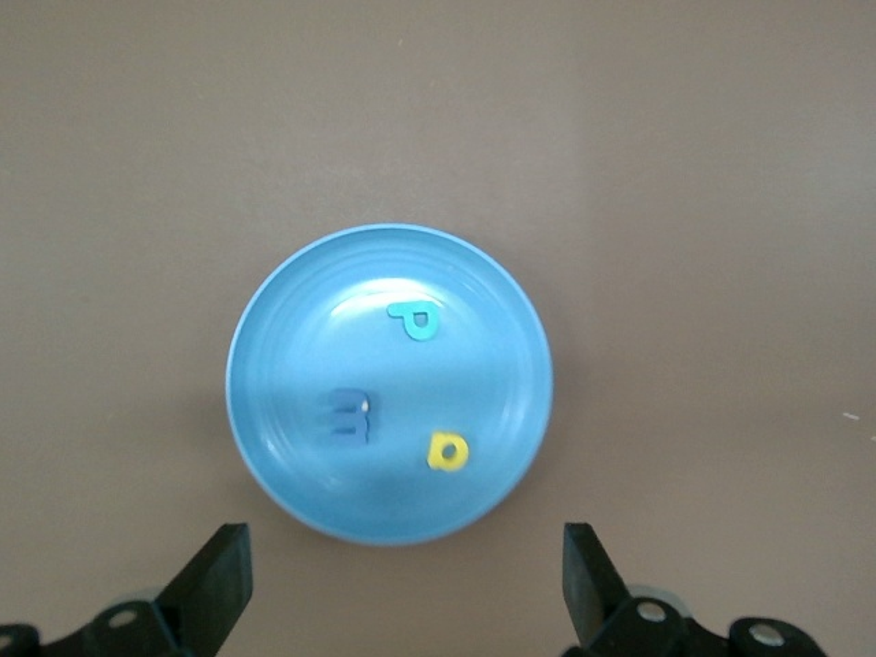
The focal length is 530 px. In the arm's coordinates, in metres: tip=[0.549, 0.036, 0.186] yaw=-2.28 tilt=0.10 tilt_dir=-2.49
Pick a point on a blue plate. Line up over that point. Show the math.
Blue plate: pixel (390, 379)
Where the gripper would land: (399, 401)
Error right in the image ≈ -0.005 m
Error up in the image ≈ 0.015 m
Image right, in the arm's axes = (cos(yaw), sin(yaw)) = (cos(-2.28), sin(-2.28)) = (-0.651, -0.759)
Image up, in the arm's axes = (-sin(yaw), cos(yaw)) = (0.759, -0.651)
Move = error right × image right + error up × image up = -0.005 × (-0.651, -0.759) + 0.015 × (0.759, -0.651) = (0.015, -0.006) m
New position = tip + move = (0.549, 0.036) + (0.015, -0.006) = (0.564, 0.030) m
Distance to move = √(0.015² + (-0.006)²) = 0.016 m
Lined up before moving (within 0.02 m)? 0.016 < 0.02, so yes
